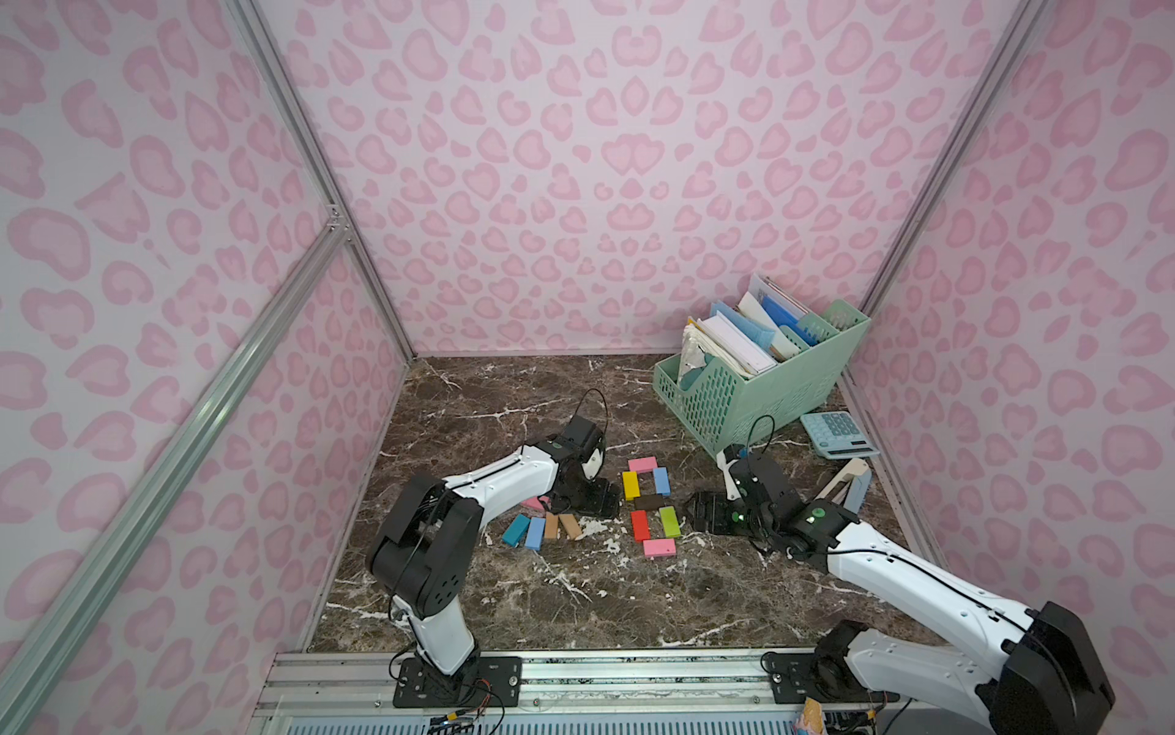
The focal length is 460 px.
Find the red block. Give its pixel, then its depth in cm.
(640, 519), 92.7 cm
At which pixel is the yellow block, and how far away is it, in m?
(633, 486), 0.973 m
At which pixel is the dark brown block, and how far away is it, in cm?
(644, 501), 95.9 cm
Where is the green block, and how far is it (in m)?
(672, 528), 0.908 m
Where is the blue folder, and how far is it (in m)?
(781, 315), 0.995 m
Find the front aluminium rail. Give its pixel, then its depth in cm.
(316, 693), 74.8 cm
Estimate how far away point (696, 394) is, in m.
0.977
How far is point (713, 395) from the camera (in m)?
0.916
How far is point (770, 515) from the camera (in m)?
0.622
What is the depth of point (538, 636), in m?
0.799
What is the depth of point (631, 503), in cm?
95.7
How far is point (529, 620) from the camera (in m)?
0.817
